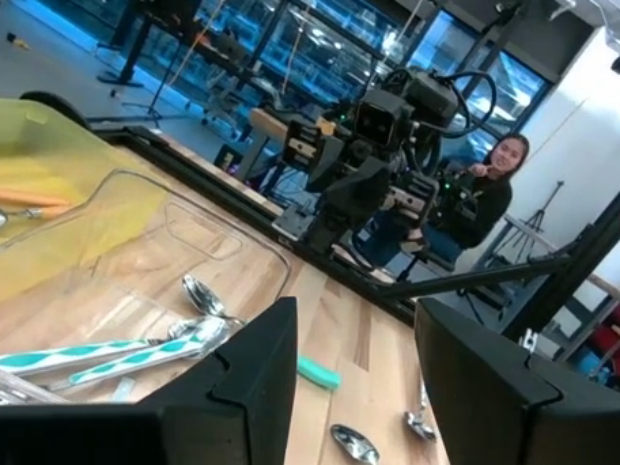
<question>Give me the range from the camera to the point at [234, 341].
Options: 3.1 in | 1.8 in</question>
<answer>3.1 in</answer>
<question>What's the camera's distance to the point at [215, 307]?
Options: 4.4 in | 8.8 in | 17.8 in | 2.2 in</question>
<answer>17.8 in</answer>
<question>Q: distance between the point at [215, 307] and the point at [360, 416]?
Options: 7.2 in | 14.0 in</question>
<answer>7.2 in</answer>
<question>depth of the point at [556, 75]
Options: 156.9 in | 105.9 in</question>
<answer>156.9 in</answer>
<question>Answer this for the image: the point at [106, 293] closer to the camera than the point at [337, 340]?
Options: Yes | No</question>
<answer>Yes</answer>
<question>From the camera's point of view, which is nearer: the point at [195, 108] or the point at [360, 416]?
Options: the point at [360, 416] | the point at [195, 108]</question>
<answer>the point at [360, 416]</answer>
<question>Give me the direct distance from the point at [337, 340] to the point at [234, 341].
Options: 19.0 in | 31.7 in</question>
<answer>19.0 in</answer>
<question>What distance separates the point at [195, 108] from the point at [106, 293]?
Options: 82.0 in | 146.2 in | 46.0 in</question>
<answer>146.2 in</answer>
